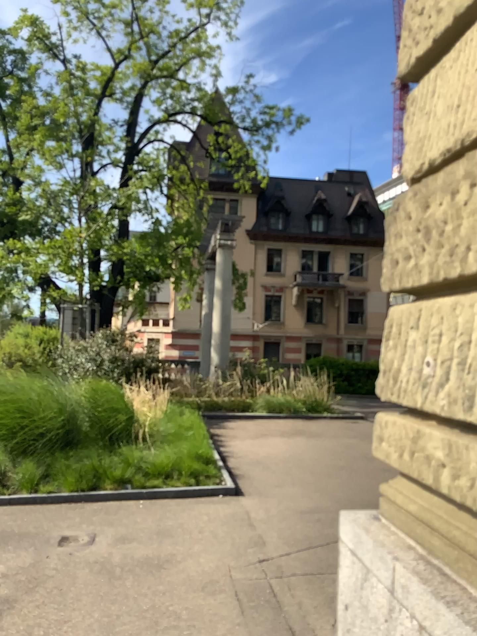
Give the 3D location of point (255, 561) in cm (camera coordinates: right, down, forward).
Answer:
(13, 173, 365)

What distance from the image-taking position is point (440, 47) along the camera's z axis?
2135 mm

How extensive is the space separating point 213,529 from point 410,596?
268 cm

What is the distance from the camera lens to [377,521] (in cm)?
233

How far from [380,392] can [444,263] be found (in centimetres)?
68

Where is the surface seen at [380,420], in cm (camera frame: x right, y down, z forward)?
(63, 48, 231)

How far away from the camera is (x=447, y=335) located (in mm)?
1974

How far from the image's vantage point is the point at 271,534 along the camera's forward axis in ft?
13.5

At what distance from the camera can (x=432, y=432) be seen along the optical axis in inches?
78.0

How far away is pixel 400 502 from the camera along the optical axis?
221 cm

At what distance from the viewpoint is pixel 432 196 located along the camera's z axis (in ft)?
6.70

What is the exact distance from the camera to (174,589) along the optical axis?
329 centimetres

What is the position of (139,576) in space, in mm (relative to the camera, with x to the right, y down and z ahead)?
(-644, 1737, 3449)

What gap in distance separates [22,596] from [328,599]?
5.97ft

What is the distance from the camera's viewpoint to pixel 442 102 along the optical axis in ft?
6.90
